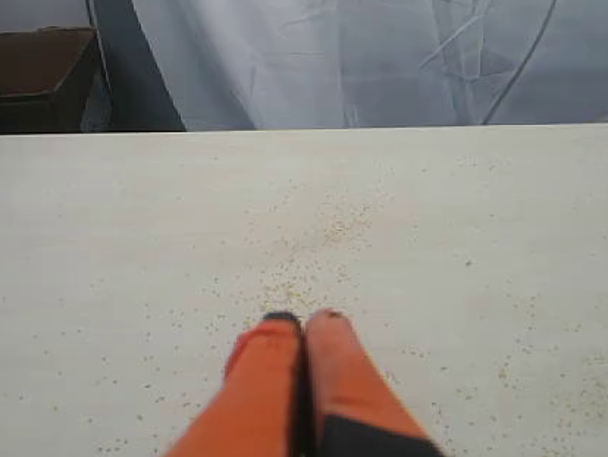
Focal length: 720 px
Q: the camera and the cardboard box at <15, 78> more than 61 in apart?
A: Nope
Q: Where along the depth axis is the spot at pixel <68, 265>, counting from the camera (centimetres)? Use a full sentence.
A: The spot at pixel <68, 265> sits 54.1 cm from the camera.
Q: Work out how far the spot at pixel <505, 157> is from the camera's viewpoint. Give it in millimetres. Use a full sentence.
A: The spot at pixel <505, 157> has a depth from the camera of 644 mm.
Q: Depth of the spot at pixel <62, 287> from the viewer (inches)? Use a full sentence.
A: In this image, the depth of the spot at pixel <62, 287> is roughly 20.3 in.
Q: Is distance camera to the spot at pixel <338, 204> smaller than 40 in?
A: Yep
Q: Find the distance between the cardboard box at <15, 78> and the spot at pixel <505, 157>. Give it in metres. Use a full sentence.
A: The cardboard box at <15, 78> and the spot at pixel <505, 157> sit about 0.811 m from each other.
